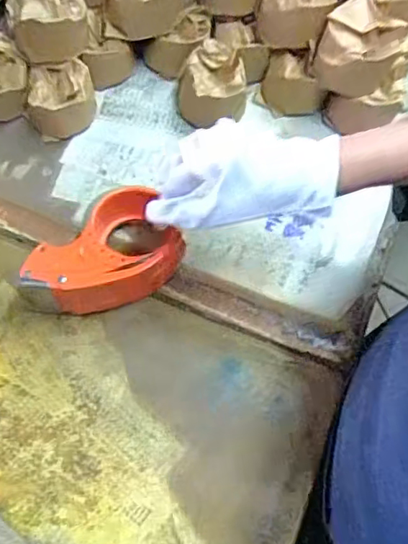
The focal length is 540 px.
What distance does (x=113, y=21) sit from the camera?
607 millimetres

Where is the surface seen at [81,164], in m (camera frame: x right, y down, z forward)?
(-0.136, -0.118, 0.596)

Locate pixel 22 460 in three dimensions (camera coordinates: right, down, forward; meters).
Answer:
(-0.160, 0.166, 0.452)

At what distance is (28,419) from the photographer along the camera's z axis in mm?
468

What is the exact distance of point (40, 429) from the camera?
465mm

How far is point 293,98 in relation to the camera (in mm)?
621

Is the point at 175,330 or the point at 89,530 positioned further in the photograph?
the point at 175,330

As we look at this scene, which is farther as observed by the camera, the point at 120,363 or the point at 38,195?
the point at 38,195

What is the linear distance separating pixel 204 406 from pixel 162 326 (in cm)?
8.7

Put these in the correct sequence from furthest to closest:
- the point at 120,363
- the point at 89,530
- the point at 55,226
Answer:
the point at 55,226, the point at 120,363, the point at 89,530

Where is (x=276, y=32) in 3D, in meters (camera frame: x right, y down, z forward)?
(0.076, -0.254, 0.606)

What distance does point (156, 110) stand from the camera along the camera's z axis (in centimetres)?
63.4

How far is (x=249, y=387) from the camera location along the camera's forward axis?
503 mm

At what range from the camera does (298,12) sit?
578 mm

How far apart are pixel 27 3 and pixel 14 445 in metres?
0.45

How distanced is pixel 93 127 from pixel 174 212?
223 mm

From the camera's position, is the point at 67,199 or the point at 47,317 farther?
the point at 67,199

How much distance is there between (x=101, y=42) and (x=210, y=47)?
123 mm

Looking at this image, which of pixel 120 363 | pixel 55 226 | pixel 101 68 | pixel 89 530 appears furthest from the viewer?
pixel 101 68

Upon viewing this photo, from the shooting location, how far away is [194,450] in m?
0.47

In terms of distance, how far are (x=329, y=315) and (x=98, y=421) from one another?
0.24 meters

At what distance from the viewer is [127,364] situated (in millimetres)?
499

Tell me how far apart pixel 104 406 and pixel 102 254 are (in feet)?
0.46
